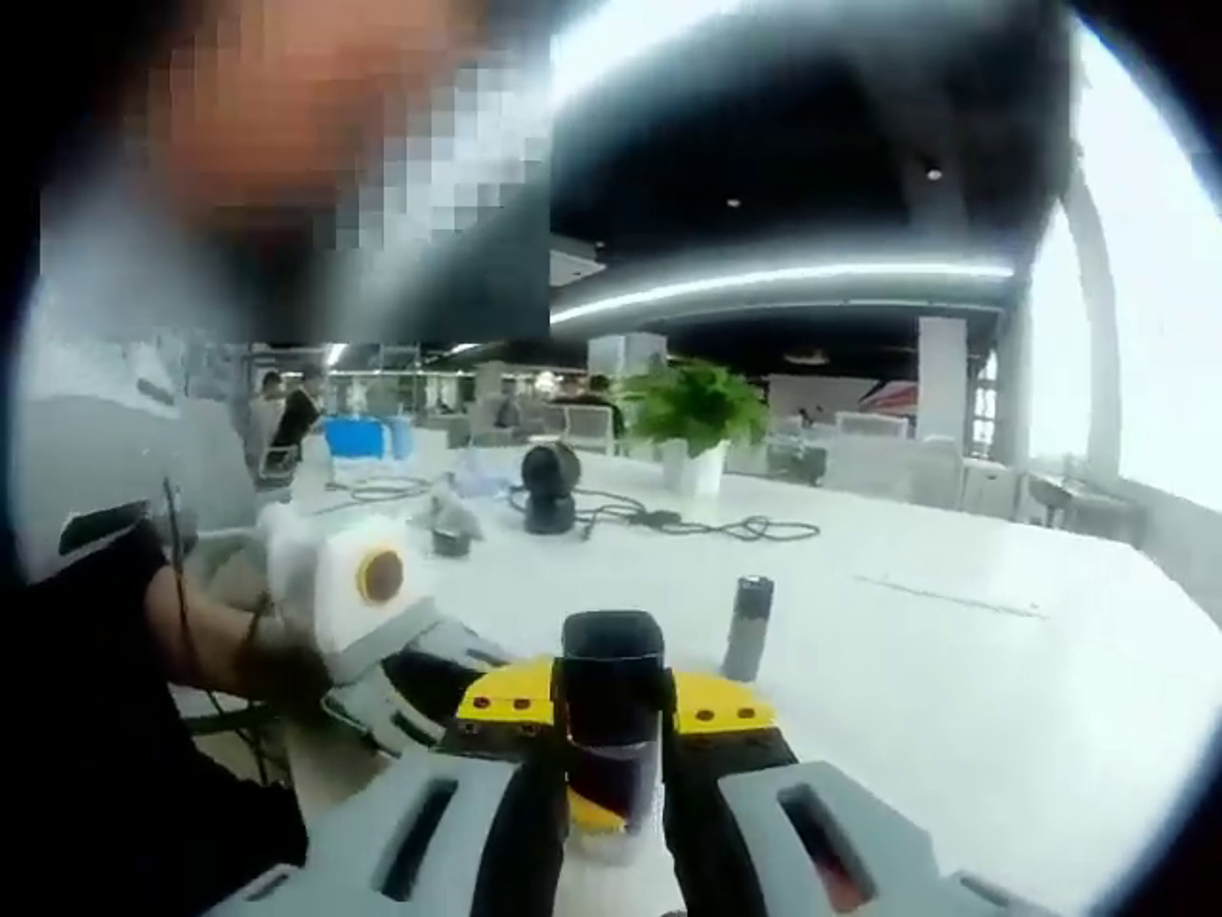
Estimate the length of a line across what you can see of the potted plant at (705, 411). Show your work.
True size ≈ 24.6 cm
Opposite edges: (660, 445), (747, 380)
Size in the image = sqrt((747 - 660)^2 + (445 - 380)^2) = 109 px
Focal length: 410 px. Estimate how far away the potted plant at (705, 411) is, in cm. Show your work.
Depth = focal length * true size / size in the image = 410 * 24.6 / 109 = 92.5 cm
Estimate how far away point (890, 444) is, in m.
1.124
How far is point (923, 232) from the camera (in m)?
2.208
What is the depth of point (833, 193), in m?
2.152
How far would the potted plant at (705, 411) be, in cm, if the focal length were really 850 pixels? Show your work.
Depth = focal length * true size / size in the image = 850 * 24.6 / 109 = 191.8 cm
